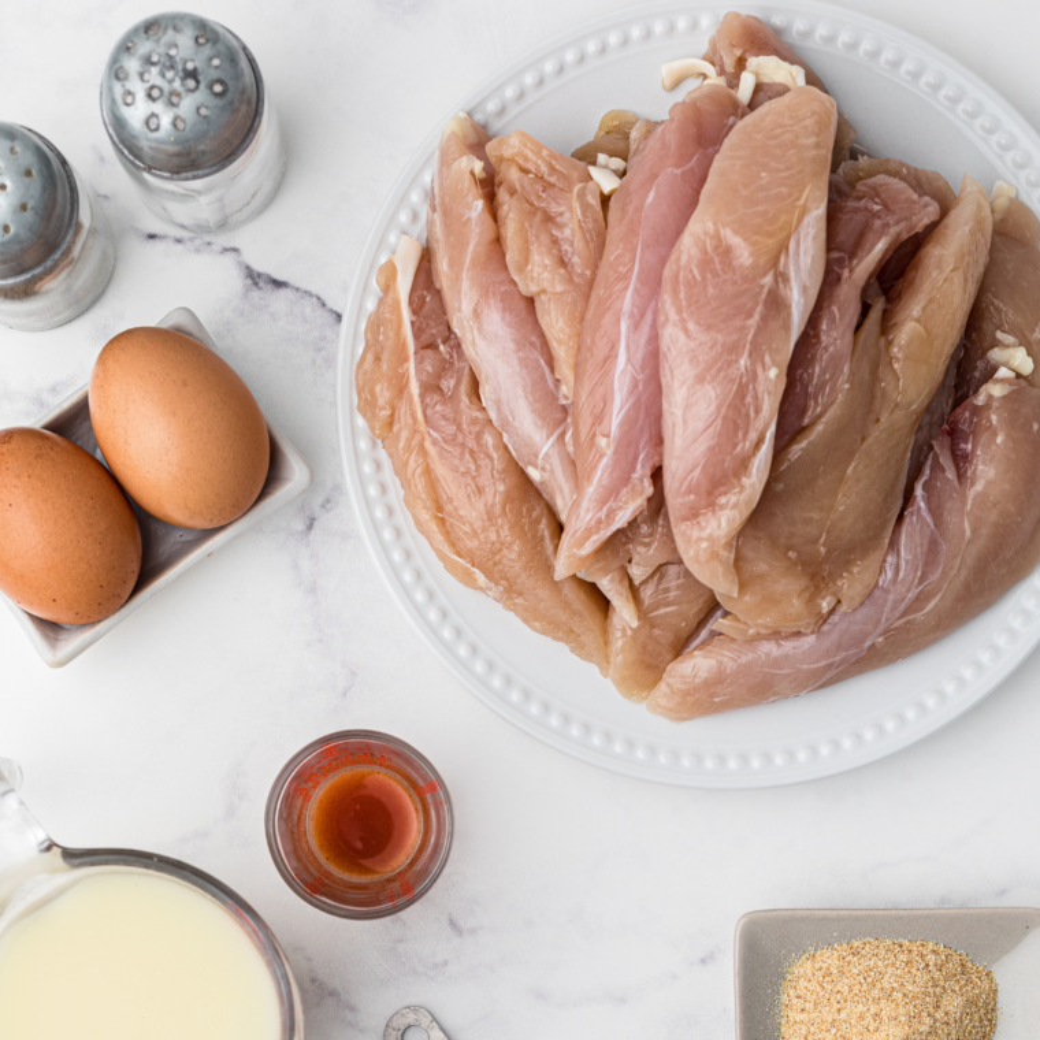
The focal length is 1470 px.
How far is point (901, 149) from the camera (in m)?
0.427
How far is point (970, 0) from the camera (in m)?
0.440
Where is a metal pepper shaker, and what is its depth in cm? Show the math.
Position in the image: (192, 122)
Opposite edges: (148, 18), (238, 223)
Size in the image = sqrt((238 - 148)^2 + (223 - 18)^2) = 224 px
True size: about 6.1 cm
Distance from the camera = focal length * true size / size in the image = 1470 * 6.1 / 224 = 40.0 cm
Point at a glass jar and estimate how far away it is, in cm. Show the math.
Position in the image: (311, 798)
Opposite edges: (311, 743), (404, 907)
Size in the image = sqrt((404 - 311)^2 + (907 - 743)^2) = 189 px
True size: about 5.5 cm
Distance from the camera = focal length * true size / size in the image = 1470 * 5.5 / 189 = 42.8 cm
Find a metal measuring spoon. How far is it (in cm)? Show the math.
Position in the image: (412, 1020)
Opposite edges: (386, 1024), (444, 1031)
Size in the image = sqrt((444 - 386)^2 + (1031 - 1024)^2) = 58 px
True size: about 1.7 cm
Distance from the camera = focal length * true size / size in the image = 1470 * 1.7 / 58 = 43.1 cm
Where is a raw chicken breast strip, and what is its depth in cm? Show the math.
Position in the image: (502, 326)
Opposite edges: (441, 137), (630, 617)
Size in the image = sqrt((630 - 441)^2 + (617 - 137)^2) = 516 px
True size: about 13.9 cm
Distance from the camera = focal length * true size / size in the image = 1470 * 13.9 / 516 = 39.6 cm
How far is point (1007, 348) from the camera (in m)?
0.402
